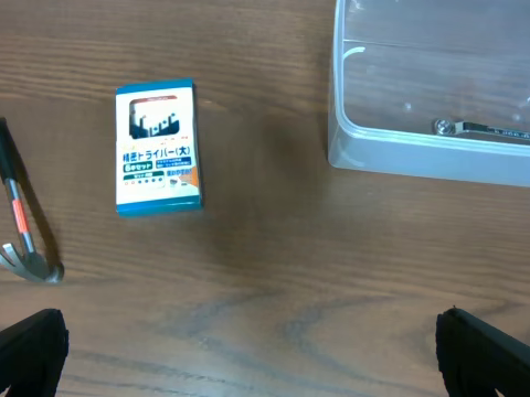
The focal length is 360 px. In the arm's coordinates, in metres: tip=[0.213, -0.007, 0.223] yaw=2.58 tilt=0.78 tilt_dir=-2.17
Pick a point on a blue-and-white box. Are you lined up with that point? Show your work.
Blue-and-white box: at (158, 181)
Where the gripper would land if lowered straight down: (252, 321)
Error right in the image ≈ -0.089 m
Error up in the image ≈ 0.121 m
Image right, in the arm's axes = (cos(yaw), sin(yaw)) = (cos(2.58), sin(2.58)) = (-0.846, 0.533)
Image up, in the arm's axes = (-sin(yaw), cos(yaw)) = (-0.533, -0.846)
Move = error right × image right + error up × image up = -0.089 × (-0.846, 0.533) + 0.121 × (-0.533, -0.846) = (0.011, -0.150) m
Target = tip + move = (0.213, -0.007) + (0.011, -0.150) = (0.224, -0.157) m
Distance to move = √(0.011² + (-0.150)²) = 0.150 m
Lined up (within 0.02 m)? 0.150 ≥ 0.02, so no
